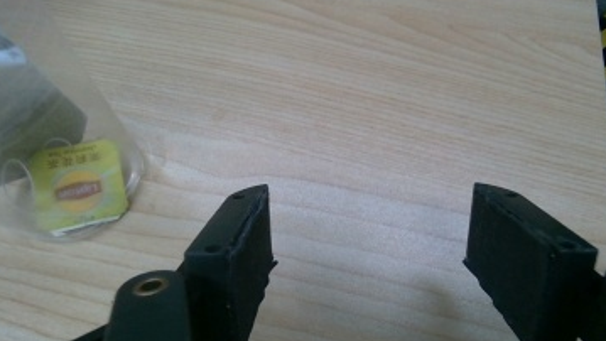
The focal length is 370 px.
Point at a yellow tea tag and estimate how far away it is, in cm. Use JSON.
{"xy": [76, 173], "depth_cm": 13.1}
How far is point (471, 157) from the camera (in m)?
0.14
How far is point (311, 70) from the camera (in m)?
0.17
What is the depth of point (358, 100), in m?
0.16
